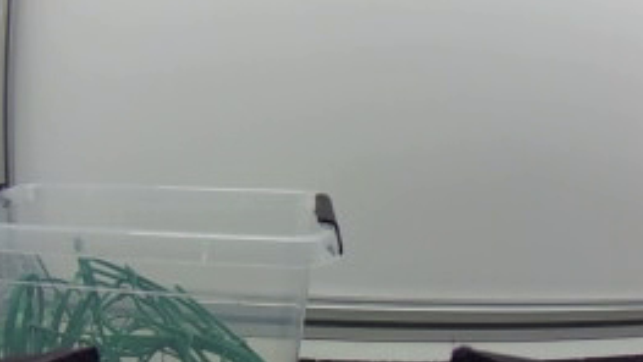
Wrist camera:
**Question:** Give me the depth of the surface at (350, 348).
A) 953 millimeters
B) 571 millimeters
**Answer:** B) 571 millimeters

**Question:** Depth to the surface at (169, 265), please.
A) 145 millimeters
B) 615 millimeters
C) 298 millimeters
**Answer:** C) 298 millimeters

**Question:** please estimate depth for the surface at (316, 341)
A) 276 millimeters
B) 585 millimeters
C) 1242 millimeters
**Answer:** B) 585 millimeters

**Question:** How far does the camera sit from the surface at (213, 221)?
A) 473 millimeters
B) 225 millimeters
**Answer:** A) 473 millimeters

**Question:** So which is further, the surface at (177, 319) or the surface at (169, 123)?
A) the surface at (169, 123)
B) the surface at (177, 319)
**Answer:** A) the surface at (169, 123)

